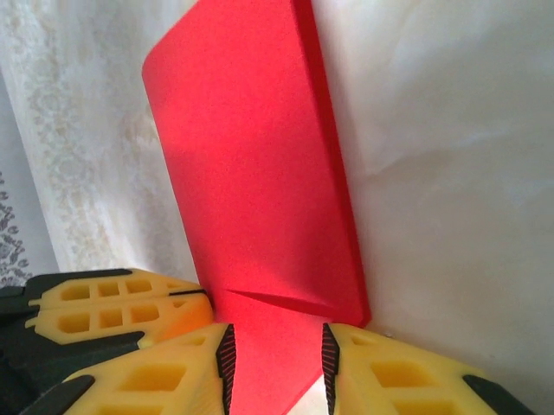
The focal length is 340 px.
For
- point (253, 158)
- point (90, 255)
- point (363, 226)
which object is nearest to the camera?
point (363, 226)

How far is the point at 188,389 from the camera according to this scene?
0.06m

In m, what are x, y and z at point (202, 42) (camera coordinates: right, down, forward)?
(-0.025, -0.056, 0.112)

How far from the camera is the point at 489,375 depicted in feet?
0.23

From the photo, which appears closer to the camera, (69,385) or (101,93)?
(69,385)

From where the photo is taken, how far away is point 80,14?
0.663 feet

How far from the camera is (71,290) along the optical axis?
139mm

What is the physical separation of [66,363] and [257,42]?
0.369 ft

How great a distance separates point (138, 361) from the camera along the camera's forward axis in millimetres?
70

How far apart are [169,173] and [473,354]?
13.9cm

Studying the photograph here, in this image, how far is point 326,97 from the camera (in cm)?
8.4

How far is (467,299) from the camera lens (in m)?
0.07

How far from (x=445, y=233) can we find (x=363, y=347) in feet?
0.10

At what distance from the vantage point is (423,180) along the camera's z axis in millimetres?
72

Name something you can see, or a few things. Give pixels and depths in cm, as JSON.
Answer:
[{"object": "red paper", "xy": [252, 172], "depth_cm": 10.9}]

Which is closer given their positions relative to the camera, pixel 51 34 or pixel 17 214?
pixel 51 34

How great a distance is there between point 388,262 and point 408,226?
0.038 ft

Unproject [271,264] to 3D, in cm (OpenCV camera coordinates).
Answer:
(-0.2, 1.8, 11.3)
